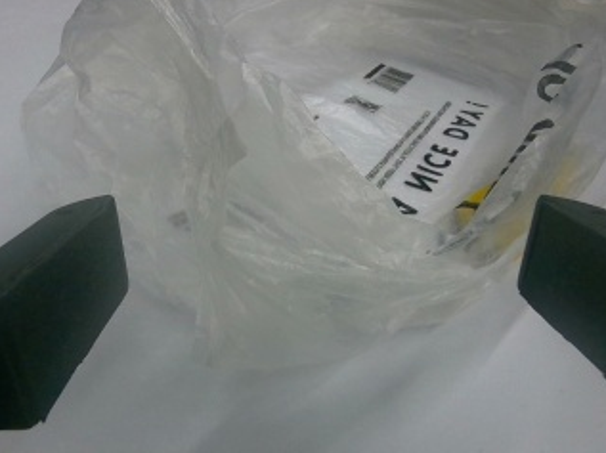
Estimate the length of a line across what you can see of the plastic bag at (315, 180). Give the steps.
Actual size ≈ 24.1 cm
Endpoints: (44, 180), (589, 180)
Size in pixels = 589 - 44 = 545 px
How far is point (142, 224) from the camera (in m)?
0.167
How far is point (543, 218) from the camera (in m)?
0.081
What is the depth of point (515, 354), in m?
0.156
